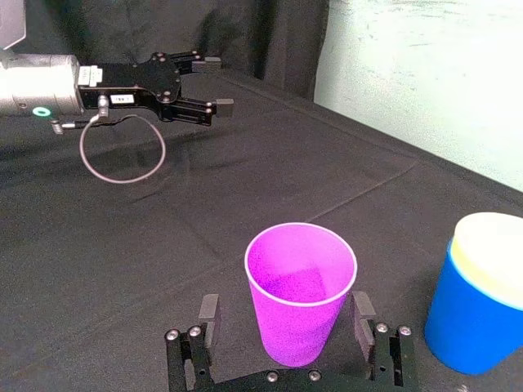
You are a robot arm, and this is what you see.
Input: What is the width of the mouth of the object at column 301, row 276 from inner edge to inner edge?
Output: 0.060 m.
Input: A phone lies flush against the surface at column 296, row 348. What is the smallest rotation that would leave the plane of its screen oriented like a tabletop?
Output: 82 degrees.
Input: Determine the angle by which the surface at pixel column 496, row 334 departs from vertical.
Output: 6 degrees.
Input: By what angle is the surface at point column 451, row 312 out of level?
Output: 83 degrees.
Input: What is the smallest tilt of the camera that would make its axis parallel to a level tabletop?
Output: 36 degrees.
